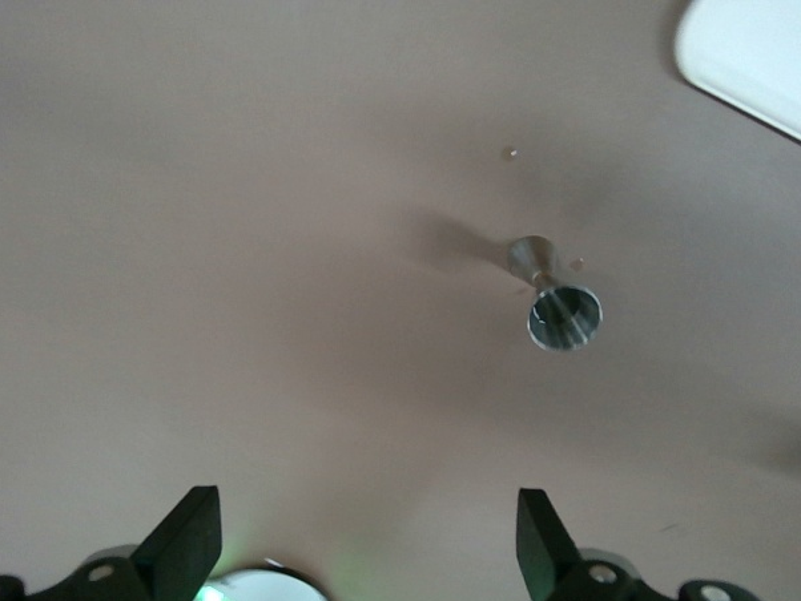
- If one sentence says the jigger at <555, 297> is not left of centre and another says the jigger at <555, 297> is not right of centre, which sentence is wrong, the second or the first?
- The second
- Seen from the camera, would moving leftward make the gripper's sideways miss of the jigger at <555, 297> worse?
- Yes
